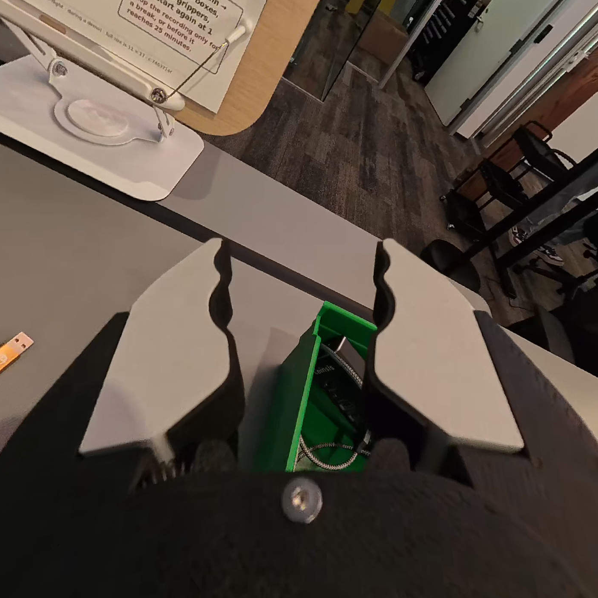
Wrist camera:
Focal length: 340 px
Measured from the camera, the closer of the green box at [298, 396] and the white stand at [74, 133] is the green box.
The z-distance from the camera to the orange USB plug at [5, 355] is 0.253 meters.
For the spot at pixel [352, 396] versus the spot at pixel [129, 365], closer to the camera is the spot at pixel [129, 365].
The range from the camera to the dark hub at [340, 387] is 0.306 meters.
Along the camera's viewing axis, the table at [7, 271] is 0.284 meters out.
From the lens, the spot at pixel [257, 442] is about 0.314 meters away.
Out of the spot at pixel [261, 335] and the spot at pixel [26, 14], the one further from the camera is the spot at pixel [261, 335].
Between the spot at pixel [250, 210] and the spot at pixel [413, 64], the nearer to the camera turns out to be the spot at pixel [250, 210].
